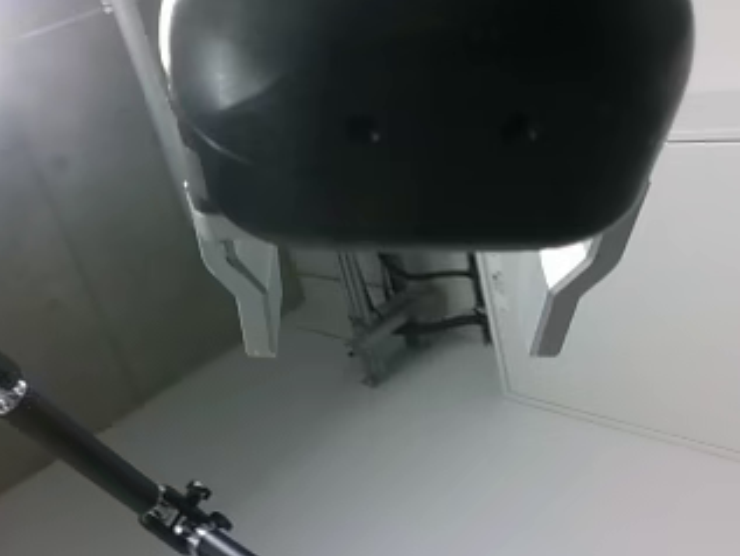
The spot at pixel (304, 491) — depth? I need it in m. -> Somewhere near 1.798 m.
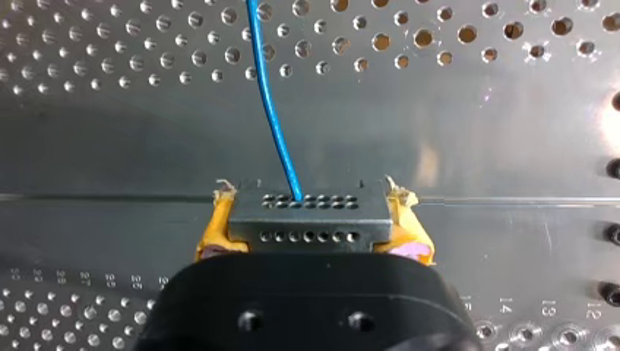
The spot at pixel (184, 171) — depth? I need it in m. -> Somewhere near 0.259 m.
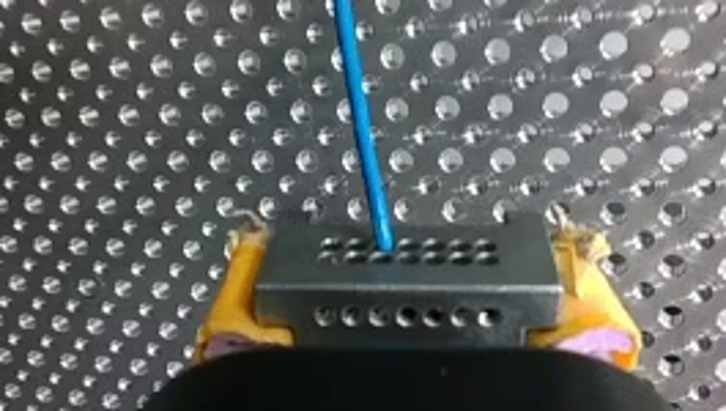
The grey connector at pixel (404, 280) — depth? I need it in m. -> Somewhere near 0.115 m.
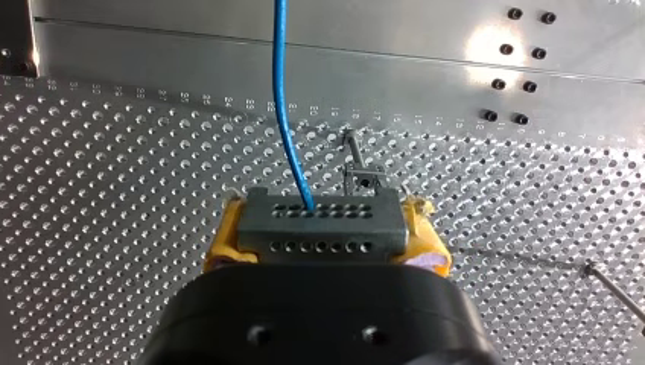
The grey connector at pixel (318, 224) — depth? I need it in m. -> Somewhere near 0.119 m.
